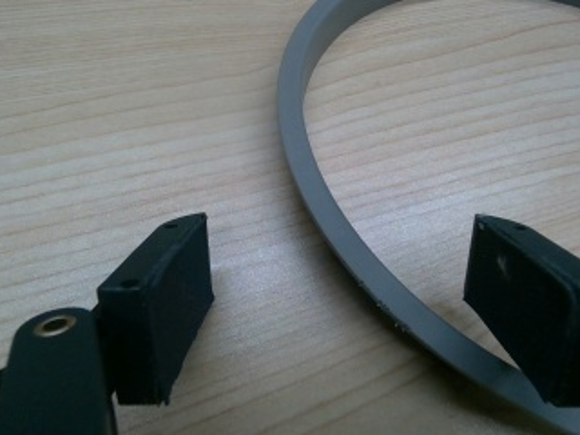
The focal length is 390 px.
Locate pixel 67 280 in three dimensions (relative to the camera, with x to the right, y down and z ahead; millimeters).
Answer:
(-59, 17, 106)

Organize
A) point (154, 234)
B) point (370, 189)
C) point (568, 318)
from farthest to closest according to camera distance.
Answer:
point (370, 189) > point (154, 234) > point (568, 318)

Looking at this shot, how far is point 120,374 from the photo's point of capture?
0.066 meters

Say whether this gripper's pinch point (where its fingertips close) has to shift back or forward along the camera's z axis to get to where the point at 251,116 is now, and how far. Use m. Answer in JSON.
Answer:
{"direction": "forward", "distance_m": 0.027}

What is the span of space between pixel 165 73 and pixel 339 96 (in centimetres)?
6.6

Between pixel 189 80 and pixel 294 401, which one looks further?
pixel 189 80

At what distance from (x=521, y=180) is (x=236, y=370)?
0.360 ft

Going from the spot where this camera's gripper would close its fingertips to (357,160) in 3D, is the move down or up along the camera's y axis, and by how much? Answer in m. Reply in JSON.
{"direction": "up", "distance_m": 0.026}

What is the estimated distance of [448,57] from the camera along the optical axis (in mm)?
163

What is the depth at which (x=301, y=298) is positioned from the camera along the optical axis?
0.347 ft

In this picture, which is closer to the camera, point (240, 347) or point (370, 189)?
point (240, 347)

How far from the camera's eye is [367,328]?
10.2 cm

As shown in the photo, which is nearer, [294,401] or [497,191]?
[294,401]

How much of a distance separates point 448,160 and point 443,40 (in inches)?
2.70

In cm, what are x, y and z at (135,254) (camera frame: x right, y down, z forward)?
(-2.8, 0.7, 7.3)

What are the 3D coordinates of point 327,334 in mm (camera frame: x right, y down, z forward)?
(10, 30, 101)

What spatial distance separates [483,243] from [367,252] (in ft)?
0.086

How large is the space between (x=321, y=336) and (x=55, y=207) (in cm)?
8.6

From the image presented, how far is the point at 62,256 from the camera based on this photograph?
0.358ft

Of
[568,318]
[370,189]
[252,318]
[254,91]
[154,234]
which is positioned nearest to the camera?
[568,318]

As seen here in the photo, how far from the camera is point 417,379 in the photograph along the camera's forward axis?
0.314 feet

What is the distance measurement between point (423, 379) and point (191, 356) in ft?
0.189

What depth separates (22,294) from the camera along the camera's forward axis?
4.06 inches

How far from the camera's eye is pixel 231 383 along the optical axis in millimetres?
94

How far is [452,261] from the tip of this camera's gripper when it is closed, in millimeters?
35

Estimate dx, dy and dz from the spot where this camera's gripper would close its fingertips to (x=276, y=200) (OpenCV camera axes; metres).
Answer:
(-0.017, -0.012, 0.009)

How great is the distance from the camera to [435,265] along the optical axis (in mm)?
112
